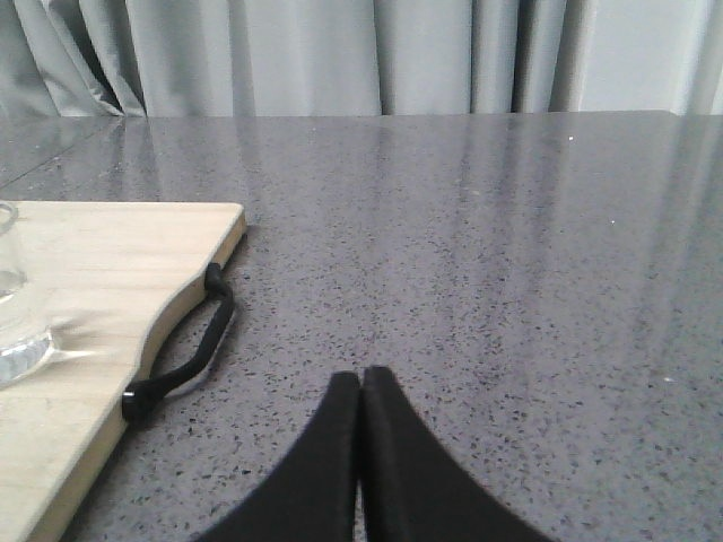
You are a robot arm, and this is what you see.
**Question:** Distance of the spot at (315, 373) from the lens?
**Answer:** 24.4 centimetres.

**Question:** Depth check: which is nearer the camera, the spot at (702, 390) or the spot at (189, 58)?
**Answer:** The spot at (702, 390).

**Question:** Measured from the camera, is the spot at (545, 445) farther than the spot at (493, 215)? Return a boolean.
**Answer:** False

